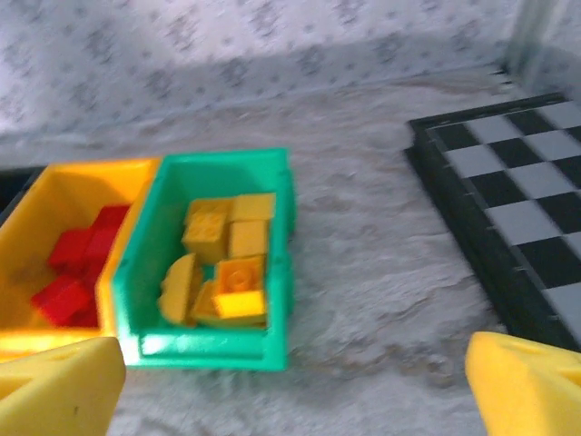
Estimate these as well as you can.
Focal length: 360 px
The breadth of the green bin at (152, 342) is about twelve centimetres.
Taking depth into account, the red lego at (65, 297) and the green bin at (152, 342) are eight centimetres apart.
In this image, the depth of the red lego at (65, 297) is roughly twenty-seven centimetres.
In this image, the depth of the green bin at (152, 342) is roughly twenty-five centimetres.
